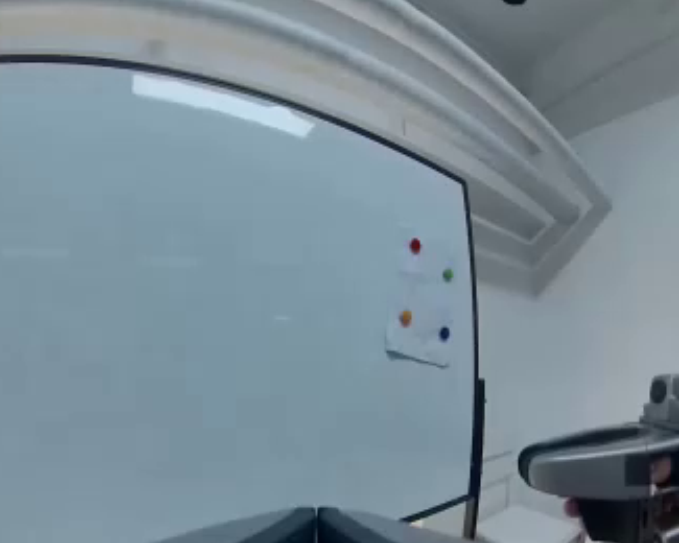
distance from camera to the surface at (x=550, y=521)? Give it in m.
about 1.040 m

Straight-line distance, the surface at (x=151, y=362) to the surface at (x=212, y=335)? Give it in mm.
about 99 mm

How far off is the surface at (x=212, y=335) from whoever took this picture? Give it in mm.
about 447 mm

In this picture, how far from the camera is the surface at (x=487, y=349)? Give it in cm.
about 141.6 cm

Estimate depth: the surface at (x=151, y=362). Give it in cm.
about 38.8 cm

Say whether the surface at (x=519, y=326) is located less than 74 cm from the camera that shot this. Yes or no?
no

